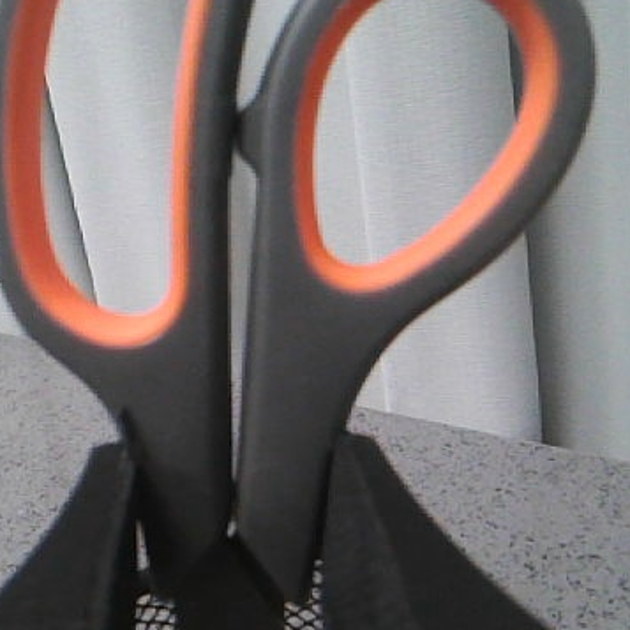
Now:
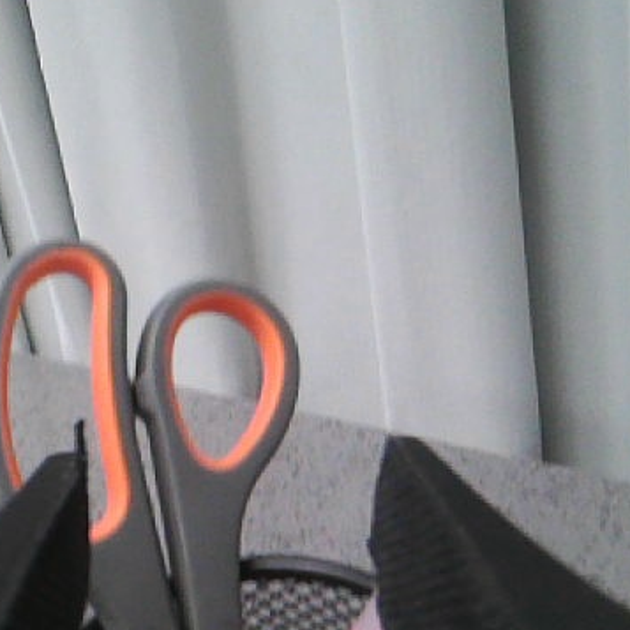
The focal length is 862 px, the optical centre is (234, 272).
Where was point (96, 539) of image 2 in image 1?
moved
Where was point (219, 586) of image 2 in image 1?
moved
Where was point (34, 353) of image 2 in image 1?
hidden
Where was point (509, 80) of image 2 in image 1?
[510, 61]
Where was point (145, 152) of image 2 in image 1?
[145, 136]
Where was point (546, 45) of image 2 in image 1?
hidden
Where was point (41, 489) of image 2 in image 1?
on the gripper
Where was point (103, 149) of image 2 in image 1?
[103, 132]
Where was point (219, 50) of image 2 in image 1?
hidden
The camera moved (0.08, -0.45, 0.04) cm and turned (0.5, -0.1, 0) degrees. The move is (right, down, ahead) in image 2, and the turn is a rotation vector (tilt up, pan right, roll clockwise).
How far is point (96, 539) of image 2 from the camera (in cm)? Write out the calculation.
Same point in image 1: it moved, so can't triangulate
Depth by eye: about 18.7 cm
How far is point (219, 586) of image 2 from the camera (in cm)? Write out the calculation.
Same point in image 1: it moved, so can't triangulate
Depth by eye: about 18.7 cm
